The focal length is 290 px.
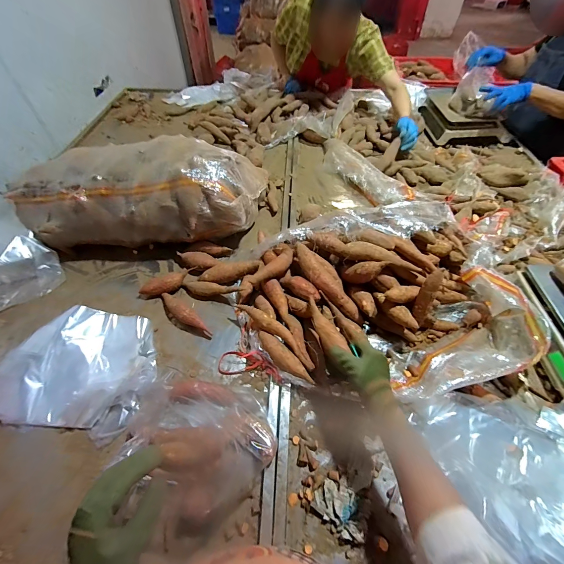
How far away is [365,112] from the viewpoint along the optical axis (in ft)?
4.553

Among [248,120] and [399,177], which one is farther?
[248,120]

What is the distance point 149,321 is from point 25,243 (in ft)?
1.402

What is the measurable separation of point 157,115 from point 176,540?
1.613 m

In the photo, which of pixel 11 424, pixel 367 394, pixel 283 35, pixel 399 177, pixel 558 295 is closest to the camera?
pixel 367 394

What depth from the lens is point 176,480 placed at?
49.2cm

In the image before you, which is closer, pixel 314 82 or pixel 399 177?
pixel 399 177

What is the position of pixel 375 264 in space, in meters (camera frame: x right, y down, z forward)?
(0.207, -0.038, 0.643)

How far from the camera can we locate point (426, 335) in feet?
2.262

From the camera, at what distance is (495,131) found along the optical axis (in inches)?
45.94

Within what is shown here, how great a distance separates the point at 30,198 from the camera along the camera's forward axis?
767 millimetres

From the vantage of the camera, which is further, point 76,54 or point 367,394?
point 76,54

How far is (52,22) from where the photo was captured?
3.762ft

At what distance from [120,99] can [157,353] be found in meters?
1.526

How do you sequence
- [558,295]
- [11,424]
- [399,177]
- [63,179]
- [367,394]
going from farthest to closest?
[399,177], [63,179], [558,295], [11,424], [367,394]

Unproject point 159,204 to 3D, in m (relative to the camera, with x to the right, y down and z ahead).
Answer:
(-0.318, -0.200, 0.754)

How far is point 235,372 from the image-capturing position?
646 mm

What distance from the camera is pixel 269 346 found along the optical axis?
625mm

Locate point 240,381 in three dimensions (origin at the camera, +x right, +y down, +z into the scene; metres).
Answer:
(-0.090, 0.218, 0.634)

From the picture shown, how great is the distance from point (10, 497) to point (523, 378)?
1.026 meters

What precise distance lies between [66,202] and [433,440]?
100.2cm

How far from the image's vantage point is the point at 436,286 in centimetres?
59.7

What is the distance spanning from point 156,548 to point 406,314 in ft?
2.018
